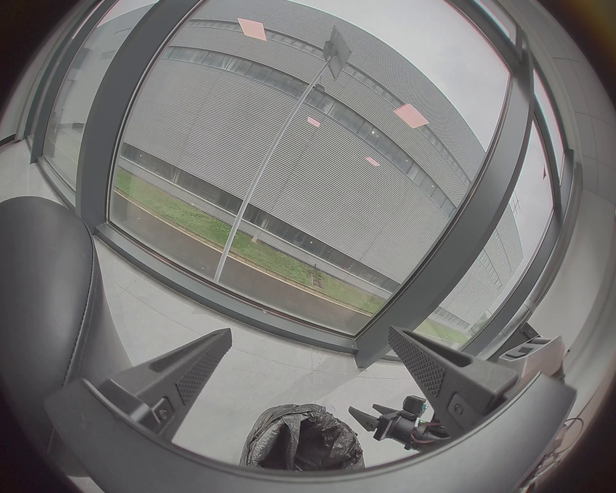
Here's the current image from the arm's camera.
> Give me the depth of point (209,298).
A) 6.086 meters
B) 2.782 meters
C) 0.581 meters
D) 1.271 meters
C)
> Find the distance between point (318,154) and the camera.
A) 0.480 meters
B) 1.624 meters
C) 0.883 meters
A)
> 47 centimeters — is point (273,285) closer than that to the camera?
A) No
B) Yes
A)
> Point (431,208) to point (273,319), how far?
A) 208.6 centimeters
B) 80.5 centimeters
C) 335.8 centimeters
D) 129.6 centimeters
B)
